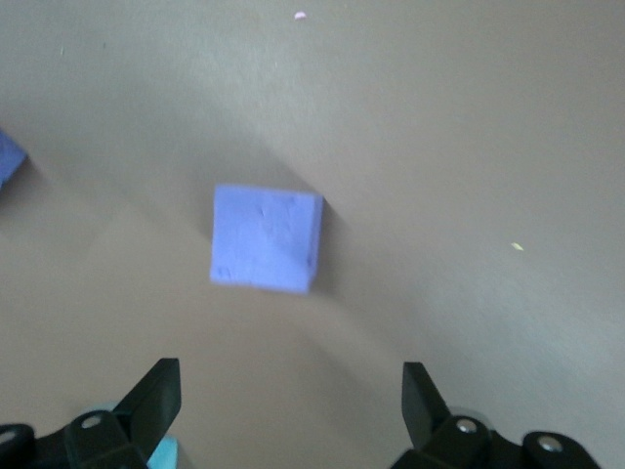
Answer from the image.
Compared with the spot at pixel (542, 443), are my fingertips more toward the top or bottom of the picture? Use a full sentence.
The fingertips are closer to the top edge than the spot at pixel (542, 443).
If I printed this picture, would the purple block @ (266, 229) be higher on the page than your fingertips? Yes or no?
Yes.
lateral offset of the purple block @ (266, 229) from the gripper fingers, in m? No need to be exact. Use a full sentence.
The lateral move that lines the hand up with the purple block @ (266, 229) is 0.02 metres to the left.
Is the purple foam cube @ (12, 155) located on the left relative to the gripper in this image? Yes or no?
yes
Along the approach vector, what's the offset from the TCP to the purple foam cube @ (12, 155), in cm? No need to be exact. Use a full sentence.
The along-axis distance from the fingertips to the purple foam cube @ (12, 155) works out to 13 centimetres.
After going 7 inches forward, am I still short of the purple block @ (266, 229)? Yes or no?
no
